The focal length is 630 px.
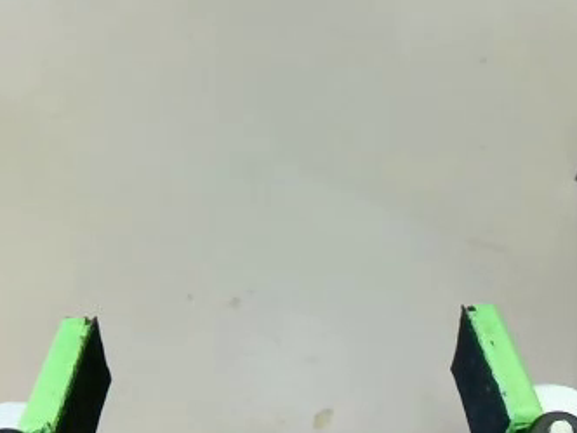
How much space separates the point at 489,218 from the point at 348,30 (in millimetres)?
156

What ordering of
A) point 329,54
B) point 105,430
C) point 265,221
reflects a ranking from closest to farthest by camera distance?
point 105,430 → point 265,221 → point 329,54

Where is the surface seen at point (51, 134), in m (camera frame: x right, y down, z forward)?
(-0.161, -0.054, 0.407)

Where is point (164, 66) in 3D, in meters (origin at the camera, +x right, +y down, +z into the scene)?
(-0.083, -0.100, 0.413)

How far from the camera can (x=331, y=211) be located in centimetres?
35.0

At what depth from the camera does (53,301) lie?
0.36m

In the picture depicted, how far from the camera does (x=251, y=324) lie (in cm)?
33.2

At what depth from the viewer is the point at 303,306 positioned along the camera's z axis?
0.33m

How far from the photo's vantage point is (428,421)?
296 millimetres

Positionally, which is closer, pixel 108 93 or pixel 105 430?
pixel 105 430

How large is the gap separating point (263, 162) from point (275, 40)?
92 millimetres

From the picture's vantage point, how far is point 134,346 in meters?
0.34

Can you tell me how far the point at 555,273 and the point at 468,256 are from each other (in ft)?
0.16

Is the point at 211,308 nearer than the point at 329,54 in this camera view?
Yes

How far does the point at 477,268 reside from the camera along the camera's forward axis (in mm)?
323

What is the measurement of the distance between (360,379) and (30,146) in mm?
266

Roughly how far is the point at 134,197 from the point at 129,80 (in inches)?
3.56

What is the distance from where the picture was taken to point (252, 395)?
1.035ft

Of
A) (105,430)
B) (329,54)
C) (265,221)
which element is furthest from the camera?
(329,54)

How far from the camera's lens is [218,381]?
0.32 metres

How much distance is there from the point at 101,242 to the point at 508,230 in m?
0.23

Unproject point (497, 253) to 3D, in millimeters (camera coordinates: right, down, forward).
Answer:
(111, 20, 324)
